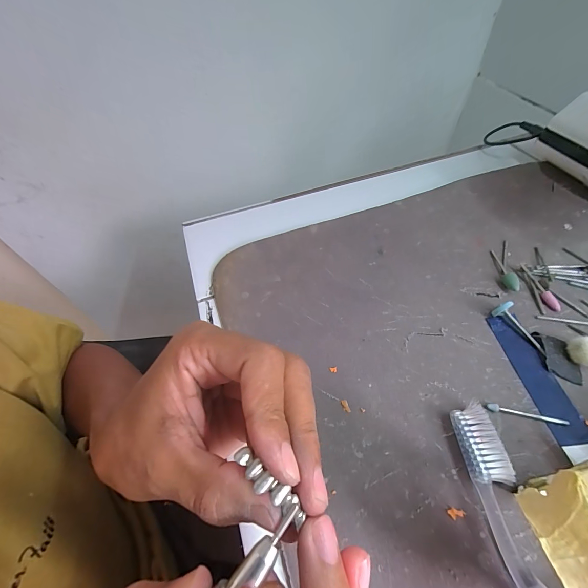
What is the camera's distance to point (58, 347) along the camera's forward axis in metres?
0.28

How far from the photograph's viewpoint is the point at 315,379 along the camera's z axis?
0.19m

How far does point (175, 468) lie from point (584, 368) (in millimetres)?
243

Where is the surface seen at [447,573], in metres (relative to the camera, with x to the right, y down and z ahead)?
(0.071, 0.129, 0.135)

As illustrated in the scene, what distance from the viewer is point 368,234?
27.1 cm

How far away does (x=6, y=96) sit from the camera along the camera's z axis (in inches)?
12.44

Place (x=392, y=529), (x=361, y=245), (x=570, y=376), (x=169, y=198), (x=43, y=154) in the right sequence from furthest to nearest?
(x=169, y=198) > (x=43, y=154) > (x=361, y=245) > (x=570, y=376) > (x=392, y=529)

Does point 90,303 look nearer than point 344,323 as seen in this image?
No

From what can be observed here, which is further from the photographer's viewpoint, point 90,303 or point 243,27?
point 90,303

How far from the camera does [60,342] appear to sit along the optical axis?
0.940 feet

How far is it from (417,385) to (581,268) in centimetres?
17.5

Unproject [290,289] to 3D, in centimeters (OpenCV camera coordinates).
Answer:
(-0.3, -0.4, 23.8)

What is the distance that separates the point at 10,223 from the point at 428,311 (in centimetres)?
56.2

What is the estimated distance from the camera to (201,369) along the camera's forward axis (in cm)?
12.8

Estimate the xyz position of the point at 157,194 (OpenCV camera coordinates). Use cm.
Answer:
(-21.9, -15.9, 46.9)

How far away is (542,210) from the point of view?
0.27 metres

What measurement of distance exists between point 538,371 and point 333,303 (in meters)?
0.14

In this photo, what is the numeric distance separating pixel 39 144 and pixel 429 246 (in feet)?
1.54

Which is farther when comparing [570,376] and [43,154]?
[43,154]

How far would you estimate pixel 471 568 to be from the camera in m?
0.14

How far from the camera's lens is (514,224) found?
0.874 feet

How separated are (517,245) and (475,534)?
21.9cm

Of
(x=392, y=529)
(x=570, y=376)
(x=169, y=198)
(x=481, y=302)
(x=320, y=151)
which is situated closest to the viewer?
(x=392, y=529)
